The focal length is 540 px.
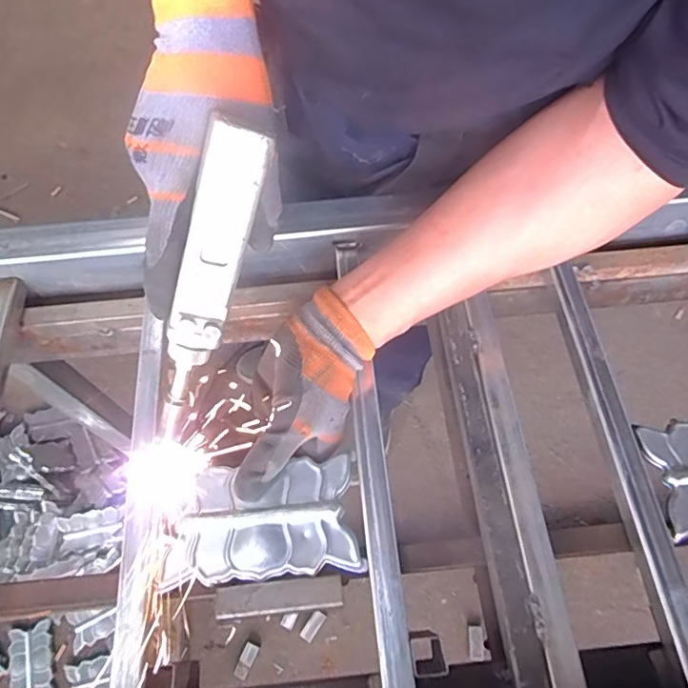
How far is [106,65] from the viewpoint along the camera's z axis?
2.069 m

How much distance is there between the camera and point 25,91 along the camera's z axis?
201.8 centimetres

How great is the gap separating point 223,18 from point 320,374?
0.221 meters

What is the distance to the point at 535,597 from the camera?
343 millimetres

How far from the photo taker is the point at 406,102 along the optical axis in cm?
34.0

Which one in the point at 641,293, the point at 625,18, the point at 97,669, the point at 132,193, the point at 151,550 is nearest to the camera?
the point at 625,18

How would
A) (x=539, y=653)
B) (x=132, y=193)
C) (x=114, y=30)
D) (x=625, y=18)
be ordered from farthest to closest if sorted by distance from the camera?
1. (x=114, y=30)
2. (x=132, y=193)
3. (x=539, y=653)
4. (x=625, y=18)

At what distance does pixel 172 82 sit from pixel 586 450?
1238 mm

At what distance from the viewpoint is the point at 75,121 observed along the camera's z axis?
6.244 ft

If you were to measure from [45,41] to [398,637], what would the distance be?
8.680 feet

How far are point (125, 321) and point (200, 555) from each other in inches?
8.87

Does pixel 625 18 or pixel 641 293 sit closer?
pixel 625 18

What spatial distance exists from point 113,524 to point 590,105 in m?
1.140

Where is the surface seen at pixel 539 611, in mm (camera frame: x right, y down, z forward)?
(124, 169, 339)

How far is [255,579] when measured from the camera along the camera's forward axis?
35.8cm

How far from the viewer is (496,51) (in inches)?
10.69

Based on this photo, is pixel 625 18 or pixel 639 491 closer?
pixel 625 18

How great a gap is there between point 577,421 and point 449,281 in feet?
3.549

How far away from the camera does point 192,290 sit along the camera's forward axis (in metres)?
0.314

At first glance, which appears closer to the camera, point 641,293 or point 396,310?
point 396,310

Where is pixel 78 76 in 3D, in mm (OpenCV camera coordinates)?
(-1017, -1024, 2053)

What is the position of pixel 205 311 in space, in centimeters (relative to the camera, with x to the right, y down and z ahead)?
(-8.3, -2.0, 32.0)

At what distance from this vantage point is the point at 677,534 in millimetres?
365
